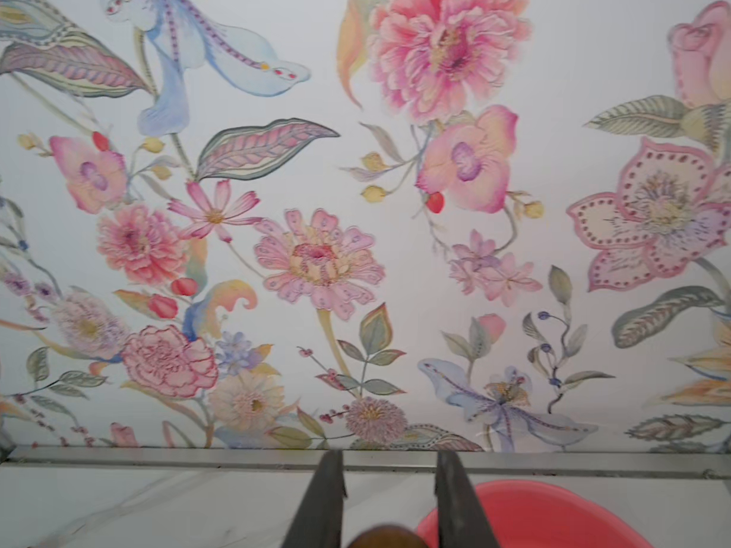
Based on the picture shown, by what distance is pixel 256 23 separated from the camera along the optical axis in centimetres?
33.4

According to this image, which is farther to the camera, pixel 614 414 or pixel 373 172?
pixel 614 414

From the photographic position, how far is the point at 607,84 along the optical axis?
0.995 feet

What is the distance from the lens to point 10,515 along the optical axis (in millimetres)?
662

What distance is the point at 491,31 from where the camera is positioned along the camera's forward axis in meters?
0.30

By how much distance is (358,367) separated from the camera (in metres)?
0.55

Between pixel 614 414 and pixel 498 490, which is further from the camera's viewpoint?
pixel 614 414

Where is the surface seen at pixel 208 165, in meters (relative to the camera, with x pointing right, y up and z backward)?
(-0.163, 0.106, -0.420)

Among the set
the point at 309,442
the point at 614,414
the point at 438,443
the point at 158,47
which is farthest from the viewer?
the point at 309,442

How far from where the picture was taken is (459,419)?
1.836 ft

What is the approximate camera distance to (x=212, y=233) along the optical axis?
0.47 m

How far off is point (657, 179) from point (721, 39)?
0.10 metres

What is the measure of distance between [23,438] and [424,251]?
32.90 inches

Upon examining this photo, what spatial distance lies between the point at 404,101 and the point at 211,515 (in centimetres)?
56.2

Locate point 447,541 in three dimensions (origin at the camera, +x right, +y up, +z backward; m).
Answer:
(0.015, -0.046, -0.075)

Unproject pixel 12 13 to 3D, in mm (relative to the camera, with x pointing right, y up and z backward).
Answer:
(-323, 224, -371)

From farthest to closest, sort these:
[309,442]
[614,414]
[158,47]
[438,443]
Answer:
[309,442]
[438,443]
[614,414]
[158,47]

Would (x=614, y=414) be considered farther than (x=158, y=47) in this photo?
Yes

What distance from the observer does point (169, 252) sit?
1.628ft

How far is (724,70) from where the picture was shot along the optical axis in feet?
0.93

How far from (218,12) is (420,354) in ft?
1.32

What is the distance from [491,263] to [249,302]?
0.992ft

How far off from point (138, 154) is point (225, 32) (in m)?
0.16
